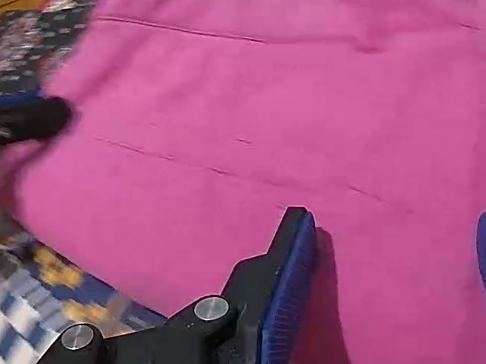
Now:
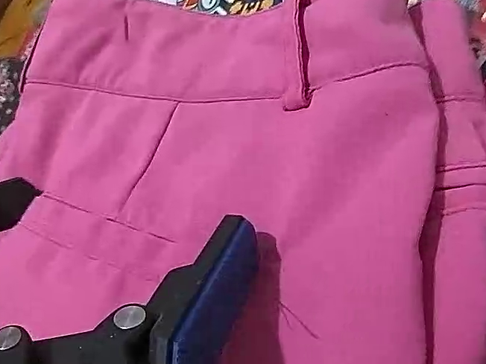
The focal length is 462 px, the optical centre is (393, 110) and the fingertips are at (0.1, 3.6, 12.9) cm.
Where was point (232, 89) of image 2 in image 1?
[313, 33]
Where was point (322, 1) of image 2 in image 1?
out of view
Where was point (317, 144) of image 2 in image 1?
[387, 80]
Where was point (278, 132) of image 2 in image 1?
[353, 69]
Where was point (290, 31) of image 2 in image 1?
out of view
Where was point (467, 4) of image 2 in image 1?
out of view
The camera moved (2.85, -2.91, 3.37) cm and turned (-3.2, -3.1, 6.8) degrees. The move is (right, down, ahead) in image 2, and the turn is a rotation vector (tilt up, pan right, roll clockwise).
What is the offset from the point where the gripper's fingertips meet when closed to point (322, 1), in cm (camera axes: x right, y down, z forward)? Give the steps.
Match in image 1: out of view, so can't triangulate
Depth: about 15.0 cm
Right of the camera = (x - centre x) * depth / focal length = (322 - 393) * 15.0 / 462 = -2.3 cm
Down from the camera = (y - centre y) * depth / focal length = (1 - 110) * 15.0 / 462 = -3.5 cm
Offset = (right, down, depth) - fingertips = (-2.3, -3.5, 15.0) - (0.1, 3.6, 12.9) = (-2.4, -7.1, 2.1) cm
Between the fingers? no
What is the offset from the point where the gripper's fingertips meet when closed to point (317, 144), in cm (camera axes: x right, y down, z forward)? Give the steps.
Match in image 1: (387, 80)
Lens distortion: small
With the camera's turn undone = (387, 80) rotated by (3.2, 3.1, -6.8) degrees = (407, 53)
Parallax in y = 53 - 144 = -91 px
Pixels from centre = 53 - 110 = -57 px
Depth = (focal length * move down - pixels from centre * move ahead) / parallax = (462 * (-2.91) - (-57) * 3.37) / (-91) = (-1344.42 - (-192.09)) / (-91) = -1152.33 / (-91) = 12.7 cm
Right of the camera = (x - centre x) * depth / focal length = (317 - 393) * 12.7 / 462 = -2.1 cm
Down from the camera = (y - centre y) * depth / focal length = (144 - 110) * 12.7 / 462 = 0.9 cm
Offset = (right, down, depth) - fingertips = (-2.1, 0.9, 12.7) - (0.1, 3.6, 12.9) = (-2.2, -2.7, -0.2) cm
Between the fingers? no
